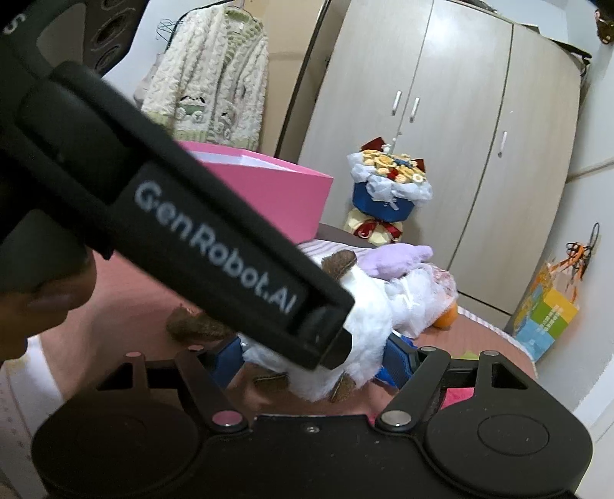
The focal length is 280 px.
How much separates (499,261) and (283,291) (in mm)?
1137

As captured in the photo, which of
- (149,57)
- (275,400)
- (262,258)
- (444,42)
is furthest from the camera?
(149,57)

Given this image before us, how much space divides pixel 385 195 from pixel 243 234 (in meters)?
0.78

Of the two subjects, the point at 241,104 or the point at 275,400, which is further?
the point at 241,104

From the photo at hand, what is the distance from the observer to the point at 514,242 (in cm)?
88.6

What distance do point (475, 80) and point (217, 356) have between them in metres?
1.21

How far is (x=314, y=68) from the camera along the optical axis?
1.15m

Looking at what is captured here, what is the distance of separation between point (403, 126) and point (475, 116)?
292 mm

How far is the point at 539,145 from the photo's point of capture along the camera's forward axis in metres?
0.74

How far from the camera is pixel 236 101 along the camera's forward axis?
106.5 centimetres

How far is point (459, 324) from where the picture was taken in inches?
14.05

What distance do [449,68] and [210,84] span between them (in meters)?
0.93

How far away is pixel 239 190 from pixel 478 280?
1026 mm

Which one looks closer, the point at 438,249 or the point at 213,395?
the point at 213,395

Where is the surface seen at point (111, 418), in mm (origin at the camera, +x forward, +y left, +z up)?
(48, 46, -34)

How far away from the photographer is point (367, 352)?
0.420ft

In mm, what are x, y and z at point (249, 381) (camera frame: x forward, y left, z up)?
(173, 39, -71)

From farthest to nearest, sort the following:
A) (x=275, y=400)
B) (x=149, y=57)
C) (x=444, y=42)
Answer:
(x=149, y=57) → (x=444, y=42) → (x=275, y=400)

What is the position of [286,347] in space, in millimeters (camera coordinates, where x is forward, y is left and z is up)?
(64, 5, -18)

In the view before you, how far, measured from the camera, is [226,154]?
1.583 feet

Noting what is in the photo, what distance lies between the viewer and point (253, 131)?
1.14 meters

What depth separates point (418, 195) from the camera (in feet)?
2.52

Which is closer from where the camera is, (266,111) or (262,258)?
(262,258)
